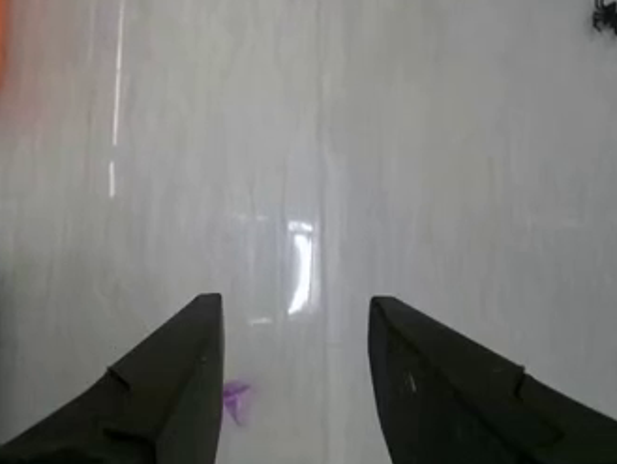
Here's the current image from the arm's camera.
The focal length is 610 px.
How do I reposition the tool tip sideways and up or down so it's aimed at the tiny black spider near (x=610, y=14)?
22.1cm right; 4.6cm up.
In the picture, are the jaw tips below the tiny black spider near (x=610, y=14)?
Yes.
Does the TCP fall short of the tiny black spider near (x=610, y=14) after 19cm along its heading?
Yes.
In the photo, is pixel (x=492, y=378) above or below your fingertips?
Below.
